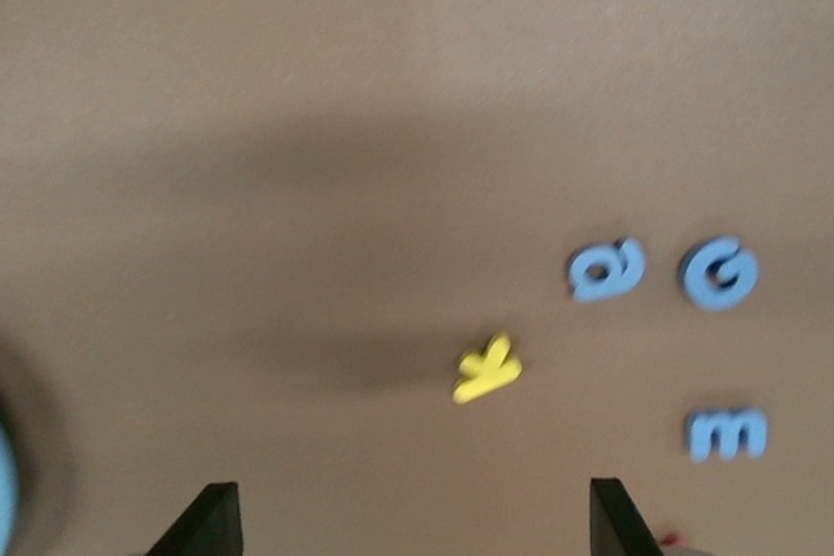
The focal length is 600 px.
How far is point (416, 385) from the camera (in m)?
0.297
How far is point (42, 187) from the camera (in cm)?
27.3
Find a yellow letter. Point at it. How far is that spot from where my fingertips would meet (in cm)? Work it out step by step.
Where the fingertips would meet: at (414, 490), depth ≈ 16.4 cm
Yellow letter: at (489, 369), depth ≈ 28.5 cm
Forward = object depth - fingertip depth = 28.5 - 16.4 = 12.1 cm
Right of the fingertips ≈ 2.8 cm
Down from the fingertips ≈ -1.4 cm
Distance = √(forward² + right² + down²) = √(12.1² + 2.8² + (-1.4)²) = 12.5 cm
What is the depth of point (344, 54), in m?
0.251
